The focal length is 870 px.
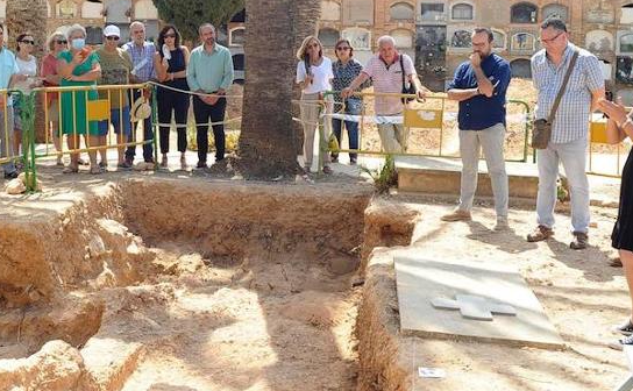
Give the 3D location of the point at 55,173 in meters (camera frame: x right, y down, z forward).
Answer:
(-2.81, -0.23, 9.10)

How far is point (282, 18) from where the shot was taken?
930 centimetres

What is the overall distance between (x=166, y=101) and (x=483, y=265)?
4830 mm

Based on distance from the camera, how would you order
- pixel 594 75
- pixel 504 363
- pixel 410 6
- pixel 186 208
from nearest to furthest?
pixel 504 363
pixel 594 75
pixel 186 208
pixel 410 6

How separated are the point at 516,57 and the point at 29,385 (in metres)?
18.0

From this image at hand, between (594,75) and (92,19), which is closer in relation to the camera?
(594,75)

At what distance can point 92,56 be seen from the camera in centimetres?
939

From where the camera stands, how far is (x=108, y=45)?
957cm

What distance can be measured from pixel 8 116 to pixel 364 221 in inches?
146

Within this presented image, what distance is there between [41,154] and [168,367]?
330cm

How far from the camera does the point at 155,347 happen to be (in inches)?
254

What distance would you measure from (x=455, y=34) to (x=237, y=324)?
51.5 feet

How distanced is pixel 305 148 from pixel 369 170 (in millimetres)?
767

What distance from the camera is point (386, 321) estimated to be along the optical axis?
5.42 m

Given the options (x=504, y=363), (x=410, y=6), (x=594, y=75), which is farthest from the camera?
(x=410, y=6)

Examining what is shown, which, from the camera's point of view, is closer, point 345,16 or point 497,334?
point 497,334

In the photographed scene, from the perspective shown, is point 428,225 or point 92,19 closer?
point 428,225

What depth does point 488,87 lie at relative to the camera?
7.58 meters

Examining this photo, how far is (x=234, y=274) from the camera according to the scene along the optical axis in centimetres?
830

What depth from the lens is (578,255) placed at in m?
7.14

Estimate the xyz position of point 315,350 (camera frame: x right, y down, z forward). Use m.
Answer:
(-0.02, 1.11, 6.43)

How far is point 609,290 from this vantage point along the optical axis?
20.5 feet

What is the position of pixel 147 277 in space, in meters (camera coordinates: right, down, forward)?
(-1.59, 0.76, 8.09)
